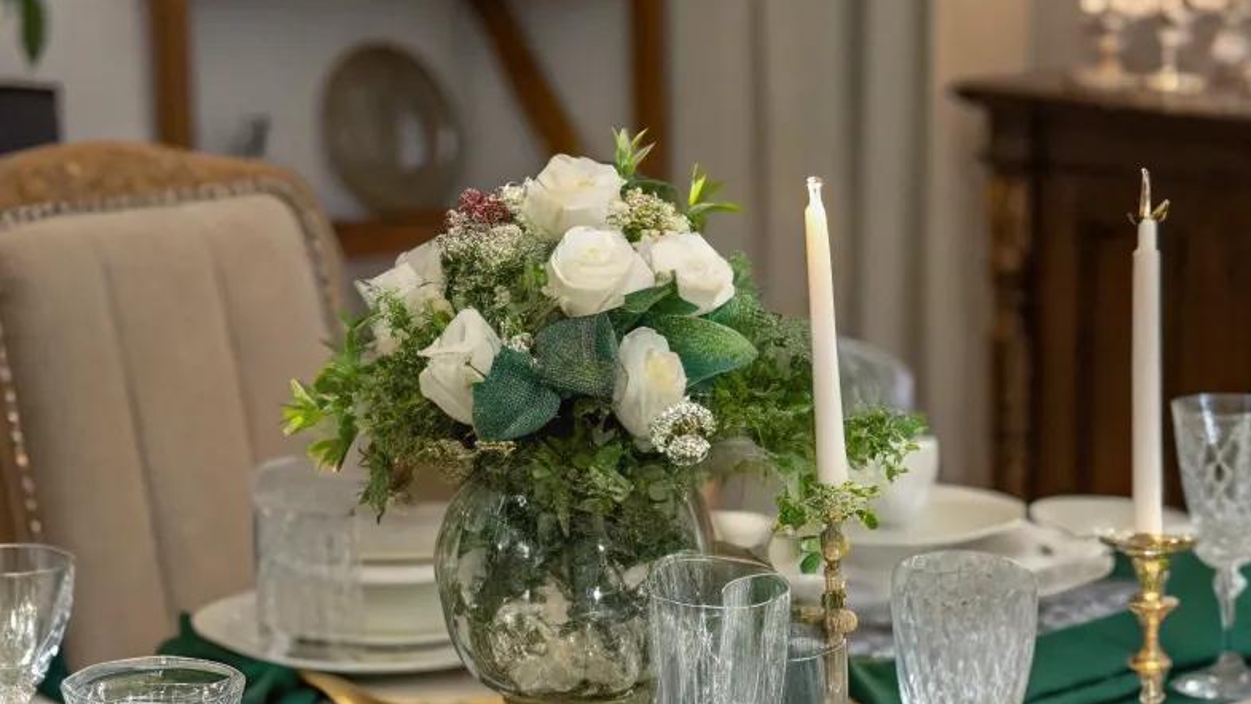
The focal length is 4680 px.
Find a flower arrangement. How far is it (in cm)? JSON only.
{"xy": [580, 357], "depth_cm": 233.4}
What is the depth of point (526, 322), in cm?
236.2
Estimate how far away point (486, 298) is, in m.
2.37
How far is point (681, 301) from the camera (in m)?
2.39
